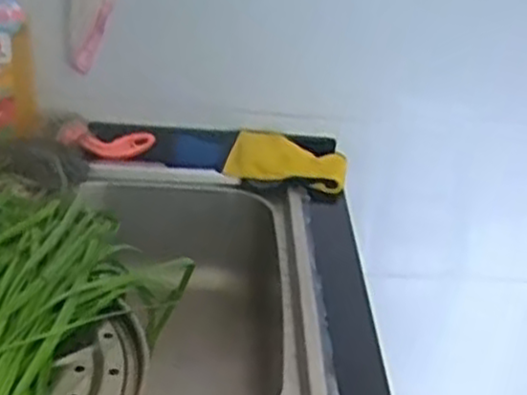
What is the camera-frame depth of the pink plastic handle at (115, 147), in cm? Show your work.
Edges: (58, 132), (150, 149)
Physical size parallel to the image plane ≈ 14.3 cm
Size in pixels = sqrt((150 - 58)^2 + (149 - 132)^2) = 94 px
Focal length ≈ 760 px
Distance = focal length * physical size / size in pixels = 760 * 14.3 / 94 = 115.6 cm
